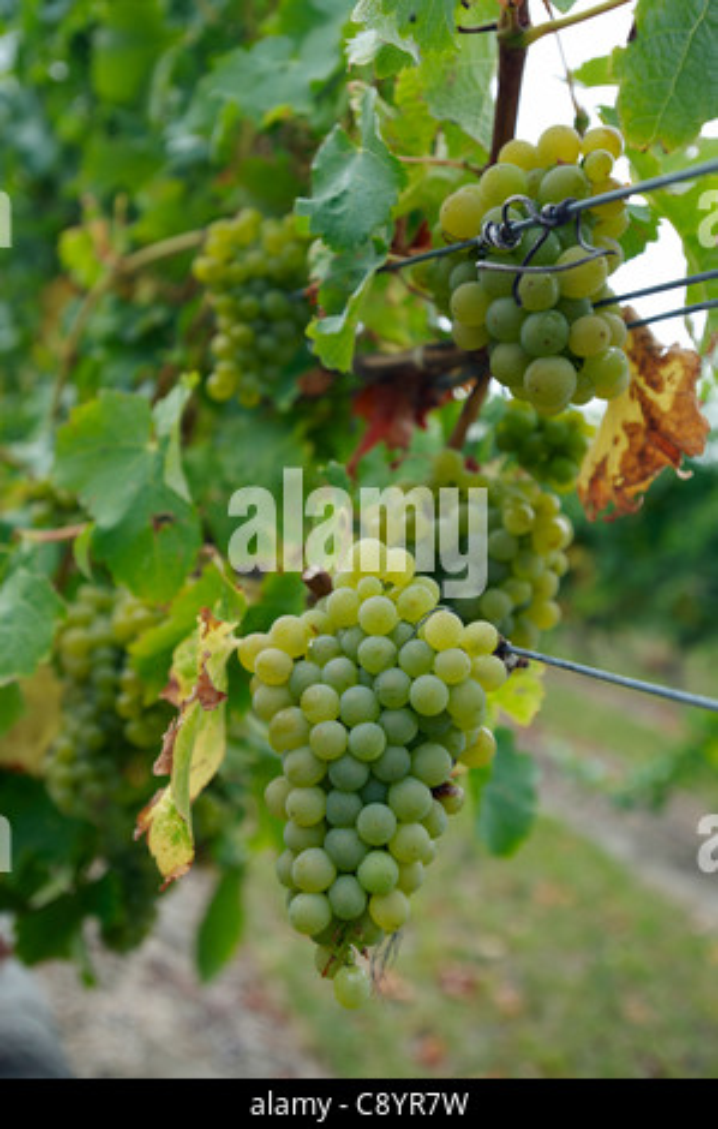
Of the grape bunch at [368, 750] and the leaf with brown spots at [644, 428], the shallower in depth is the grape bunch.
As for the vine leaf at [190, 743] and the green leaf at [133, 488], the farther away is the green leaf.
Judging from the image, the vine leaf at [190, 743] is about 95 millimeters long.
